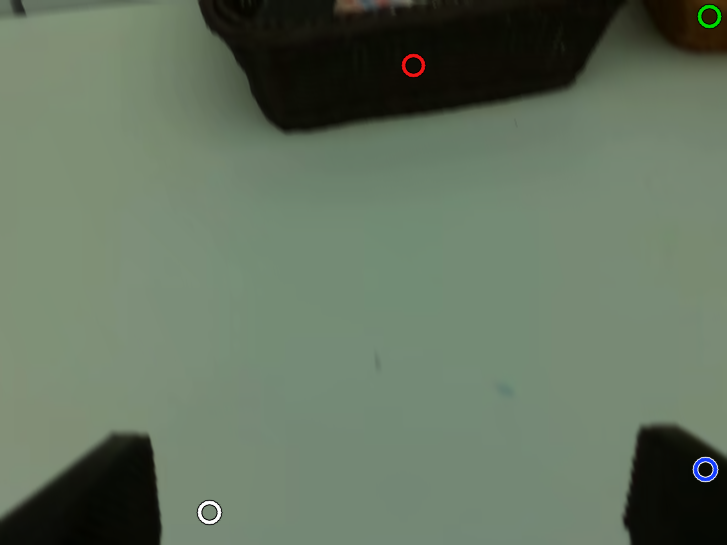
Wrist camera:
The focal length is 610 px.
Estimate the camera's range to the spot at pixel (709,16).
~55.2 cm

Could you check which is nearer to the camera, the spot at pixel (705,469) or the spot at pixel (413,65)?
the spot at pixel (705,469)

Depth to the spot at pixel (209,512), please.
~34.9 cm

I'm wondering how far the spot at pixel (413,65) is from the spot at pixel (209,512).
~35.8 cm

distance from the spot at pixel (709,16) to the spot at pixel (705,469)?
~59.0 cm

